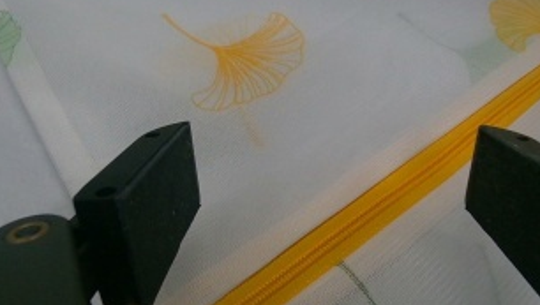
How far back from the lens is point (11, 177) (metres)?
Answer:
About 0.135m
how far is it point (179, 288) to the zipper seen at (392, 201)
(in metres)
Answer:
About 0.069m
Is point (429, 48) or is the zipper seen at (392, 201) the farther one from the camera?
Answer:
Point (429, 48)
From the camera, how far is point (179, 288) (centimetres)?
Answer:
About 11.0cm
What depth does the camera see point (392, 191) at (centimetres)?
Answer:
About 12.1cm
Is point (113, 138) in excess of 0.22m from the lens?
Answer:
No
